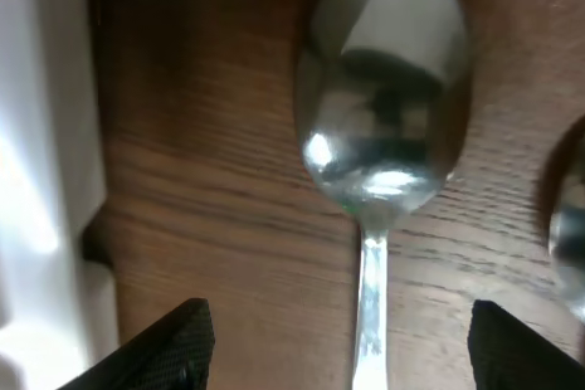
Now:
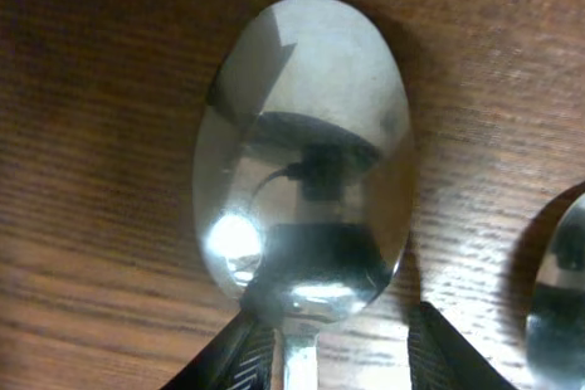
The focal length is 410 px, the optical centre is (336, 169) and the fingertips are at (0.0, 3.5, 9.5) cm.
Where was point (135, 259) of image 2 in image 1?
[228, 164]
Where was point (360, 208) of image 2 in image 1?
[424, 126]
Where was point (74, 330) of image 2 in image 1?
[176, 223]
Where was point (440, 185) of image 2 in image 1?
[486, 103]
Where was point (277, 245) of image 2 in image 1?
[358, 157]
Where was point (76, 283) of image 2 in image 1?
[180, 184]
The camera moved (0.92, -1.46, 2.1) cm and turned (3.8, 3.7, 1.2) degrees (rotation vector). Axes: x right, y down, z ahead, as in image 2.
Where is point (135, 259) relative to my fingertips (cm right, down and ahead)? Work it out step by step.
Match in image 1: (228, 164)
Lens distortion: small
Without the rotation = (228, 164) rotated by (-3.8, -3.7, -1.2) degrees = (199, 194)
Parallax in y = 194 − 259 = -65 px
Pixels from centre = 194 − 169 = 25 px
Depth = (focal length × move down − pixels from centre × move ahead) / parallax = (410 × (-1.46) − 25 × 2.1) / (-65) = (-598.6 − 52.5) / (-65) = -651.1 / (-65) = 10.0 cm
Right of the camera = (x − centre x) × depth / focal length = (135 − 336) × 10.0 / 410 = -4.9 cm
Down from the camera = (y − centre y) × depth / focal length = (259 − 169) × 10.0 / 410 = 2.2 cm
From the fingertips = (right, down, depth) − fingertips = (-4.9, 2.2, 10.0) − (0.0, 3.5, 9.5) = (-4.9, -1.3, 0.5) cm
Between the fingers? maybe
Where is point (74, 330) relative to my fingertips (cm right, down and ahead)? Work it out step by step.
Match in image 1: (176, 223)
Lens distortion: small
Without the rotation = (176, 223) rotated by (-3.8, -3.7, -1.2) degrees = (144, 257)
Parallax in y = 257 − 330 = -73 px
Pixels from centre = 257 − 169 = 88 px
Depth = (focal length × move down − pixels from centre × move ahead) / parallax = (410 × (-1.46) − 88 × 2.1) / (-73) = (-598.6 − 184.8) / (-73) = -783.4 / (-73) = 10.7 cm
Right of the camera = (x − centre x) × depth / focal length = (74 − 336) × 10.7 / 410 = -6.8 cm
Down from the camera = (y − centre y) × depth / focal length = (330 − 169) × 10.7 / 410 = 4.2 cm
From the fingertips = (right, down, depth) − fingertips = (-6.8, 4.2, 10.7) − (0.0, 3.5, 9.5) = (-6.8, 0.7, 1.2) cm
Between the fingers? no
